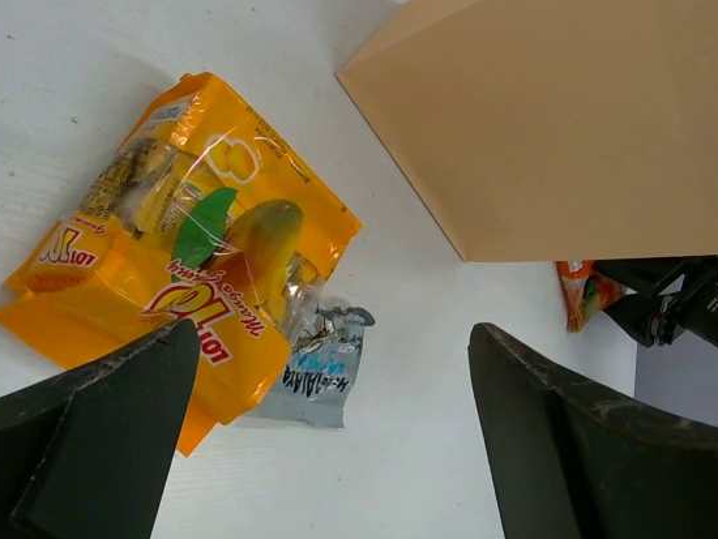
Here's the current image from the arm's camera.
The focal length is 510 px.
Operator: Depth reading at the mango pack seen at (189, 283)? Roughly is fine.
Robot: The depth is 239 millimeters.
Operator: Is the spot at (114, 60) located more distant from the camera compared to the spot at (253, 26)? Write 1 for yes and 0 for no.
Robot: 0
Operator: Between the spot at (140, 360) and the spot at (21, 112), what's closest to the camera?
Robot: The spot at (140, 360) is the nearer one.
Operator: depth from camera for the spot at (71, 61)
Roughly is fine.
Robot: Somewhere near 272 millimeters.
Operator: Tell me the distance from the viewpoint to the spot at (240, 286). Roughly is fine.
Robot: About 256 millimeters from the camera.
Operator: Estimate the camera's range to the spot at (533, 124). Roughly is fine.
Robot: 331 millimeters or so.
